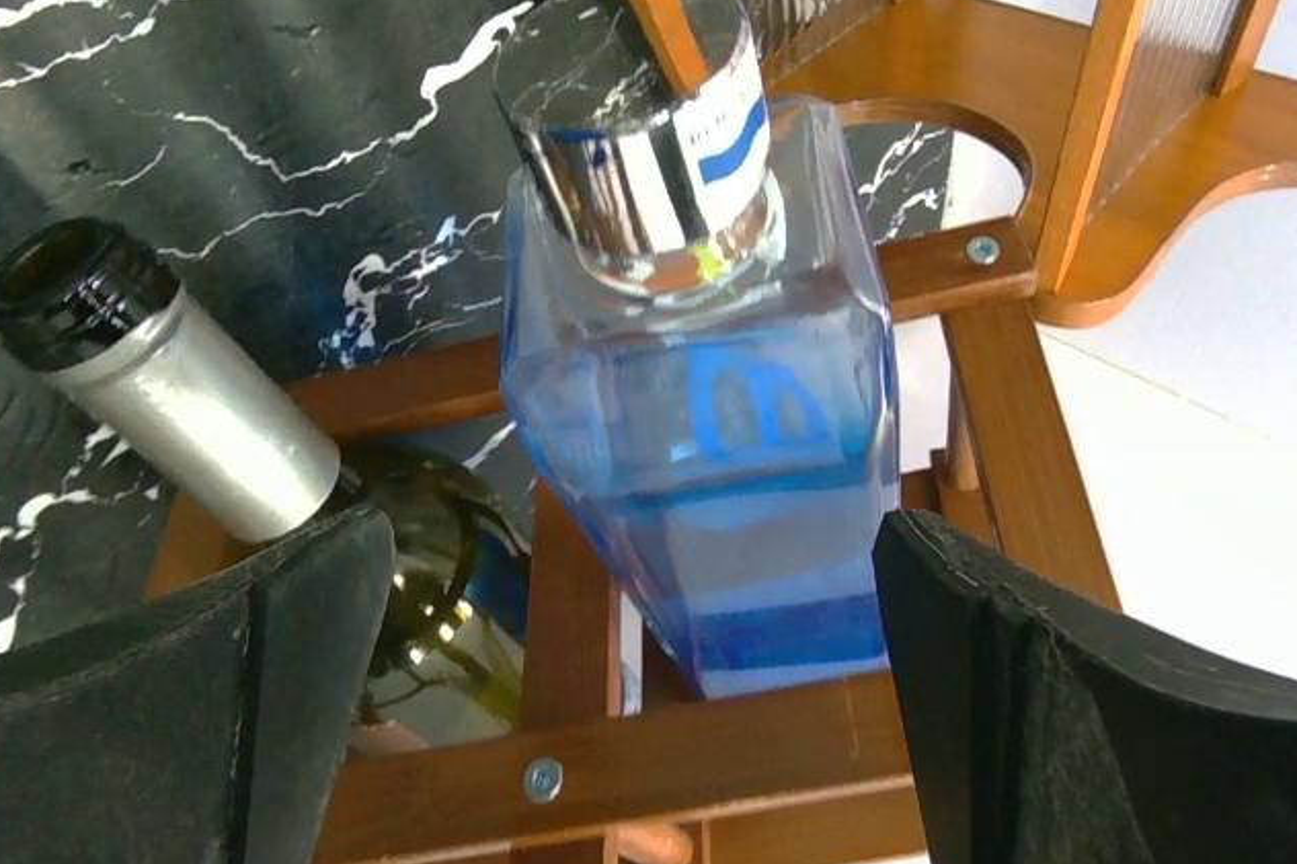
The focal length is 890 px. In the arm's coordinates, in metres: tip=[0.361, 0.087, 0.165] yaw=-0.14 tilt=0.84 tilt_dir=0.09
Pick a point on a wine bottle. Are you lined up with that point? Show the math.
Wine bottle: at (230, 429)
Where the gripper would land if it went straight down: (607, 506)
Gap right in the picture ≈ -0.035 m
Gap up in the picture ≈ 0.002 m
Picture right, in the arm's axes = (cos(yaw), sin(yaw)) = (cos(-0.14), sin(-0.14)) = (0.990, -0.140)
Picture up, in the arm's axes = (-sin(yaw), cos(yaw)) = (0.140, 0.990)
Move = gap right · picture right + gap up · picture up = -0.035 · (0.990, -0.140) + 0.002 · (0.140, 0.990) = (-0.034, 0.007) m
Target = tip + move = (0.361, 0.087) + (-0.034, 0.007) = (0.327, 0.094) m
Length of the move = √((-0.034)² + 0.007²) = 0.035 m
Lined up (within 0.02 m)? 0.035 ≥ 0.02, so no
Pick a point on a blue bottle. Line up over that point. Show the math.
Blue bottle: at (713, 475)
Where the gripper would land if it went straight down: (607, 506)
Gap right in the picture ≈ 0.012 m
Gap up in the picture ≈ 0.008 m
Picture right, in the arm's axes = (cos(yaw), sin(yaw)) = (cos(-0.14), sin(-0.14)) = (0.990, -0.140)
Picture up, in the arm's axes = (-sin(yaw), cos(yaw)) = (0.140, 0.990)
Move = gap right · picture right + gap up · picture up = 0.012 · (0.990, -0.140) + 0.008 · (0.140, 0.990) = (0.013, 0.006) m
Target = tip + move = (0.361, 0.087) + (0.013, 0.006) = (0.374, 0.093) m
Length of the move = √(0.013² + 0.006²) = 0.014 m
Lined up before moving (within 0.02 m)? 0.014 < 0.02, so yes
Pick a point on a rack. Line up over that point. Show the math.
Rack: at (1010, 411)
Where the gripper would land if it went straight down: (607, 506)
Gap right in the picture ≈ 0.095 m
Gap up in the picture ≈ -0.019 m (as if seen from straight overhead; perspective puts the point's pixel above the landing spot)
Picture right, in the arm's axes = (cos(yaw), sin(yaw)) = (cos(-0.14), sin(-0.14)) = (0.990, -0.140)
Picture up, in the arm's axes = (-sin(yaw), cos(yaw)) = (0.140, 0.990)
Move = gap right · picture right + gap up · picture up = 0.095 · (0.990, -0.140) + (-0.019) · (0.140, 0.990) = (0.091, -0.032) m
Target = tip + move = (0.361, 0.087) + (0.091, -0.032) = (0.452, 0.055) m
Length of the move = √(0.091² + (-0.032)²) = 0.096 m
Lined up before moving (within 0.02 m)? 0.096 ≥ 0.02, so no
